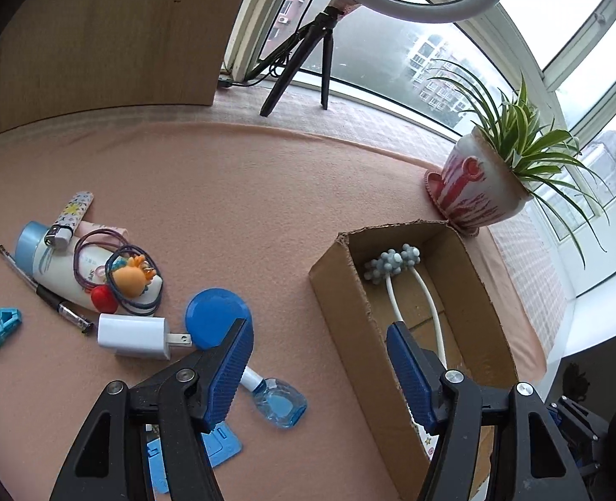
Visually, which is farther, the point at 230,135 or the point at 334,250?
the point at 230,135

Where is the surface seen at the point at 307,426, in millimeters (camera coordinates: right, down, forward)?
(-2, 134, 165)

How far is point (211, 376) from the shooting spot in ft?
0.239

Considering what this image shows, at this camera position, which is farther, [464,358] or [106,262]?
[464,358]

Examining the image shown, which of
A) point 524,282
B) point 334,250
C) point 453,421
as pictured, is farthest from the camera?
point 524,282

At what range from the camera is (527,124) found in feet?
0.727

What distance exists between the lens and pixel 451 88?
0.527 metres

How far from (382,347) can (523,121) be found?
0.338 m

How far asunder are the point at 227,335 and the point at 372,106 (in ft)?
1.919

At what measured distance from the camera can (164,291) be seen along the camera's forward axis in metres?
0.176

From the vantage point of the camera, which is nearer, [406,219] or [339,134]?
[406,219]

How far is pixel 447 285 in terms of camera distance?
27.0 centimetres

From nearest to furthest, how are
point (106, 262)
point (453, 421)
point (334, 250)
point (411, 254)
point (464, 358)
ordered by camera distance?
point (453, 421), point (106, 262), point (334, 250), point (411, 254), point (464, 358)

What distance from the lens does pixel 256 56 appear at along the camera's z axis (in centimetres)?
35.1

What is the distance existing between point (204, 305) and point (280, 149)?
0.711ft

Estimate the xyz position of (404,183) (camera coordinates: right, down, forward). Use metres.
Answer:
(0.153, -0.108, 0.389)

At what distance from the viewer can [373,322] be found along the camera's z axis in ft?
0.529

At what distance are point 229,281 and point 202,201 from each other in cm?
8.4

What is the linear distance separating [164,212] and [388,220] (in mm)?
261

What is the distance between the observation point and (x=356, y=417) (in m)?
0.182

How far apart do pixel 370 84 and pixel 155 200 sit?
524mm

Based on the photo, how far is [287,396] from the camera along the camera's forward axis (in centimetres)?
15.9

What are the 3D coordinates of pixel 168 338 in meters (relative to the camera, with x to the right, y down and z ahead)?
(-0.088, 0.054, 0.140)
